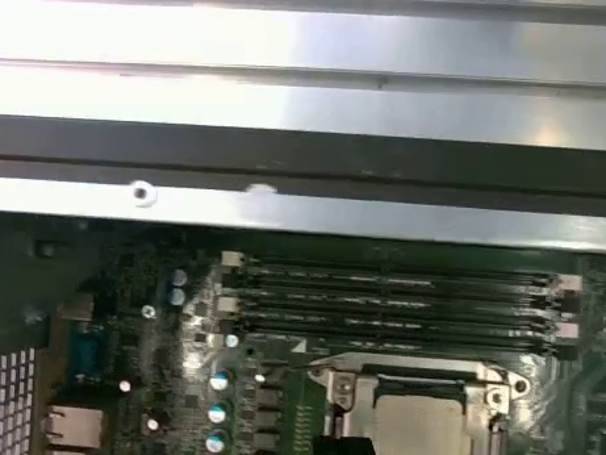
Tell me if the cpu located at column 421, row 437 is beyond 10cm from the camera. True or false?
true
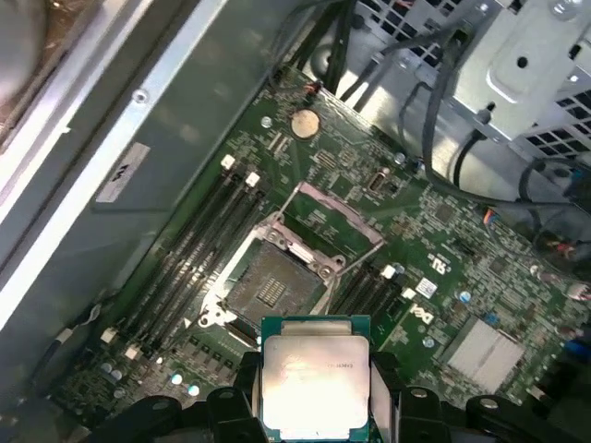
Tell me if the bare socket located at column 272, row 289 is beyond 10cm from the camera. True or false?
true
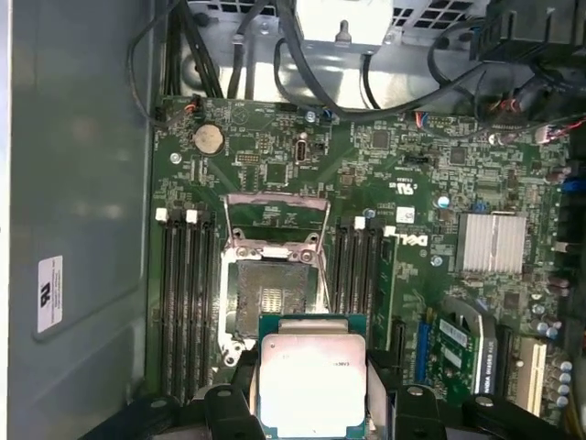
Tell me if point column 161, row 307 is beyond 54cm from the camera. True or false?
false
